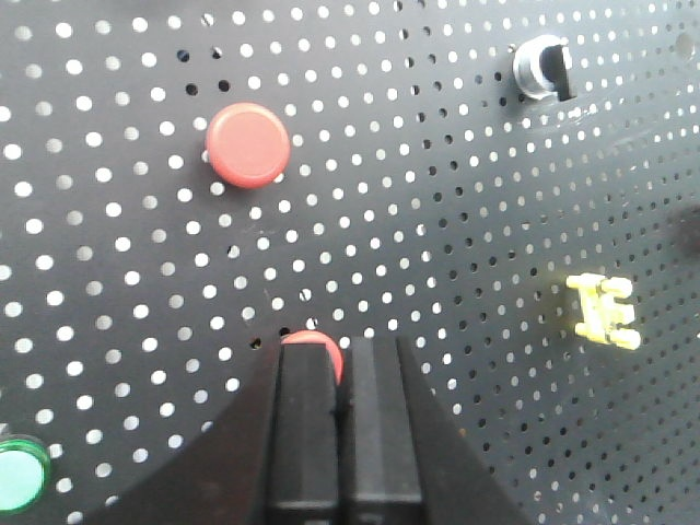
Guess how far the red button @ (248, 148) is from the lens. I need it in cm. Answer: 25.1 centimeters.
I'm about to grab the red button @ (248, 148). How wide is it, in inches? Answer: 1.6 inches.
